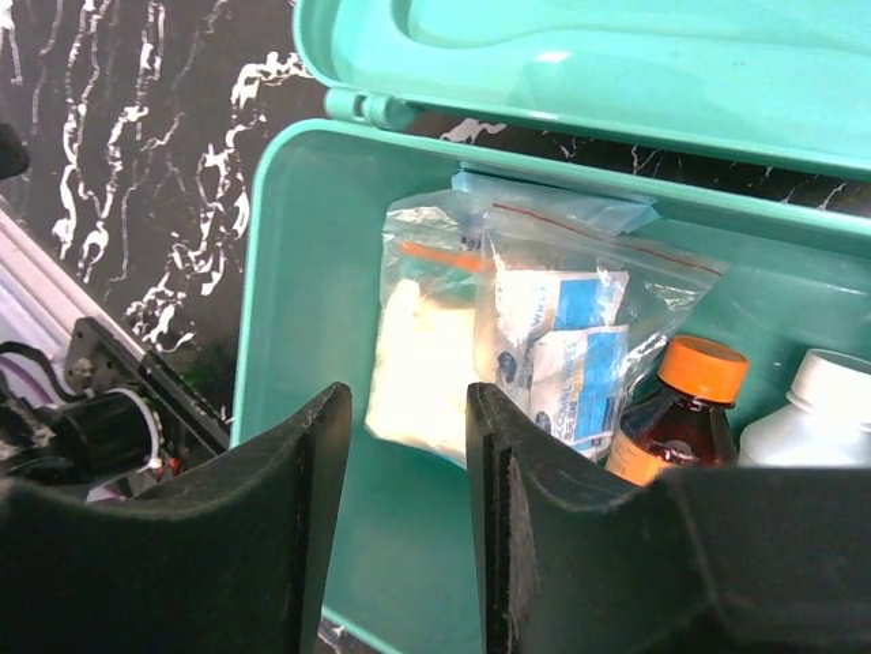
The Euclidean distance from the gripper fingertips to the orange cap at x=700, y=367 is 11.2 centimeters.
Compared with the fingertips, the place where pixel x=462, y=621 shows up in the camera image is lower.
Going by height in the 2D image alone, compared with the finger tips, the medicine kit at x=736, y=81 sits higher.
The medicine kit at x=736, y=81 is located 10.9 centimeters from the end effector's fingertips.
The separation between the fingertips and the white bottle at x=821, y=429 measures 14.1 centimeters.
